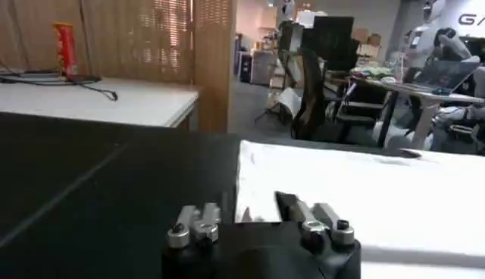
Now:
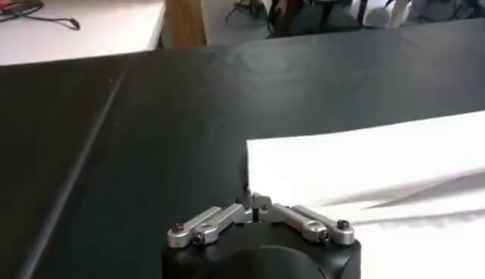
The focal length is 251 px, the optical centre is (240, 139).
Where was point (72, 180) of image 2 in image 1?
[12, 231]
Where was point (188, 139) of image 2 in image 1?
[155, 214]
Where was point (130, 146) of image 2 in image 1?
[94, 208]
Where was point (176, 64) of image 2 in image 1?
[181, 141]
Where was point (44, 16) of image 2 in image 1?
[95, 87]
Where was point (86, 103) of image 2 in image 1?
[80, 158]
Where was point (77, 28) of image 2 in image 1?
[115, 99]
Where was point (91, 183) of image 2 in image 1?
[29, 238]
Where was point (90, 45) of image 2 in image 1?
[117, 113]
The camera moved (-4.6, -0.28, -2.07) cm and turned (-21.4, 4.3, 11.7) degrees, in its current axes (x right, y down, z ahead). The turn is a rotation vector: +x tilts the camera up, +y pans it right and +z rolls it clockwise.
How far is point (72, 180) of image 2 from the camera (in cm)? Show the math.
In image 1: (12, 231)
Lens distortion: small
With the camera's turn undone = (12, 231) rotated by (21.4, -4.3, -11.7) degrees = (14, 181)
Parallax in x = 14 - 72 = -58 px
Pixels from centre = 14 - 240 = -226 px
Depth = (focal length · move right - pixels from centre · move ahead) / parallax = (251 · (-4.6) - (-226) · (-2.07)) / (-58) = (-1154.6 - 467.82) / (-58) = -1622.42 / (-58) = 28.0 cm
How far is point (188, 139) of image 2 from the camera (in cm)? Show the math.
In image 1: (155, 214)
Lens distortion: small
With the camera's turn undone = (155, 214) rotated by (21.4, -4.3, -11.7) degrees = (146, 136)
Parallax in x = 146 - 188 = -42 px
Pixels from centre = 146 - 240 = -94 px
Depth = (focal length · move right - pixels from centre · move ahead) / parallax = (251 · (-4.6) - (-94) · (-2.07)) / (-42) = (-1154.6 - 194.58) / (-42) = -1349.18 / (-42) = 32.1 cm
